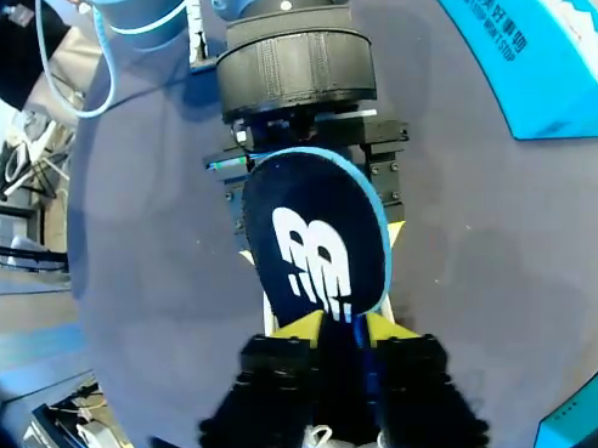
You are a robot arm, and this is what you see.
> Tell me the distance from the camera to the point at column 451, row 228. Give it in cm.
20.9
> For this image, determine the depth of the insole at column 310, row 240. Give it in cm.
9.3
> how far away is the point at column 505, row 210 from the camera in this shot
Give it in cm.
20.1
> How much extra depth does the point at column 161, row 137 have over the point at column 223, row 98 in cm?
17.9
